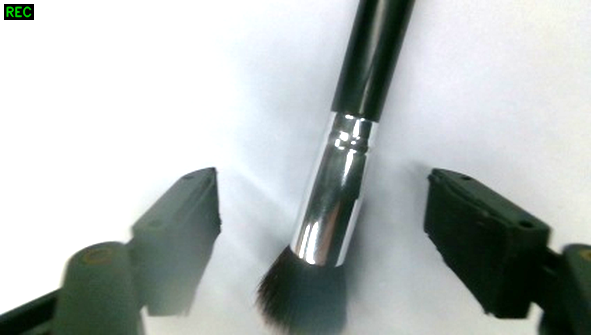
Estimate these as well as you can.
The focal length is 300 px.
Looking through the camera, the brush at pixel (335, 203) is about 10 centimetres away.
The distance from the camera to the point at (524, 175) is 10 centimetres.
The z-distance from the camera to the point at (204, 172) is 9 centimetres.
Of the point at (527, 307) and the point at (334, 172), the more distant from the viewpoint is the point at (334, 172).
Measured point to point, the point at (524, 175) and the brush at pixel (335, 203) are 7 centimetres apart.
